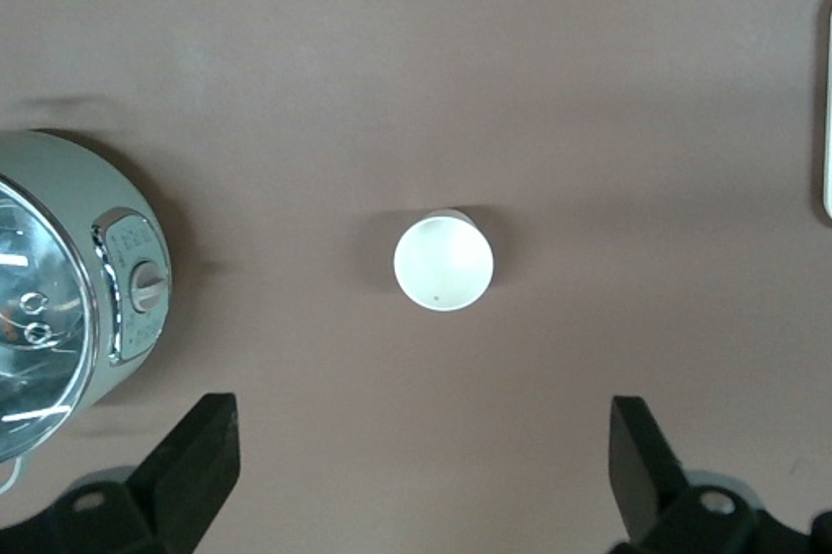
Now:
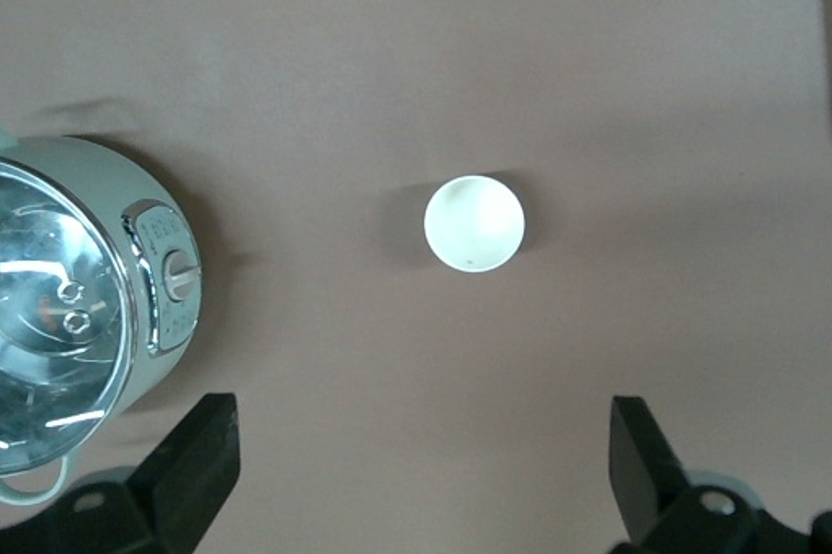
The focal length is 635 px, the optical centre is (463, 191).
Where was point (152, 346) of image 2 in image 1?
[114, 355]
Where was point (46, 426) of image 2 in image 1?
[4, 421]
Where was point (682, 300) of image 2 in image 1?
[644, 347]
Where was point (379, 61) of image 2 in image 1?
[366, 84]
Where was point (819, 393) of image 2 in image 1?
[768, 448]
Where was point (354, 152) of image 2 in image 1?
[334, 172]
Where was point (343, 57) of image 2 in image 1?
[330, 77]
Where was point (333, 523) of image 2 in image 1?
[283, 528]
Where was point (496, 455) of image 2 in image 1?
[448, 478]
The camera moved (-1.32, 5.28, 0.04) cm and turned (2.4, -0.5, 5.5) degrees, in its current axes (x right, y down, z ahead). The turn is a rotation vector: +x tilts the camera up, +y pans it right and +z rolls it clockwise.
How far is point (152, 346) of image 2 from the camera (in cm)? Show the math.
Match in image 1: (114, 355)
Lens distortion: small
With the camera's turn undone = (114, 355) rotated by (-2.4, 0.5, -5.5) degrees = (135, 416)
Parallax in y = 416 - 346 = 70 px
Pixels from centre = 416 - 191 = 225 px
Depth = (focal length * move down - pixels from centre * move ahead) / parallax = (635 * 5.28 - 225 * 0.04) / 70 = (3352.8 - 9) / 70 = 3343.8 / 70 = 47.8 cm
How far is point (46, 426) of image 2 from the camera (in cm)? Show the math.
Match in image 1: (4, 421)
Lens distortion: small
With the camera's turn undone = (4, 421) rotated by (-2.4, 0.5, -5.5) degrees = (30, 494)
Parallax in y = 494 - 426 = 68 px
Pixels from centre = 494 - 191 = 303 px
Depth = (focal length * move down - pixels from centre * move ahead) / parallax = (635 * 5.28 - 303 * 0.04) / 68 = (3352.8 - 12.12) / 68 = 3340.68 / 68 = 49.1 cm
